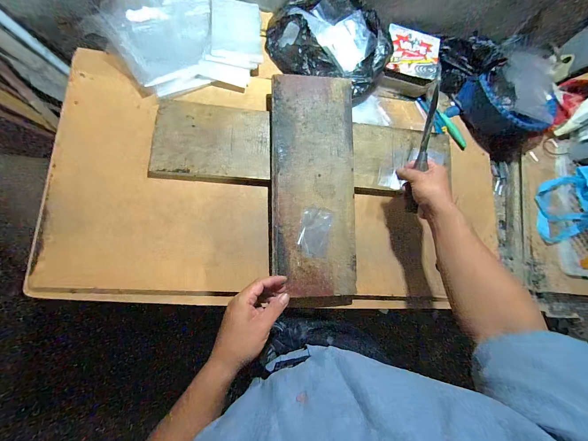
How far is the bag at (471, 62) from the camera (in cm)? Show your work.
Edge pixels: (439, 60), (504, 60)
True span ≈ 16.7 cm
Apparent span = 504 − 439 = 65 px
Focal length ≈ 250 px
Depth = focal length × true span ÷ apparent span = 250 × 16.7 ÷ 65 = 64.2 cm
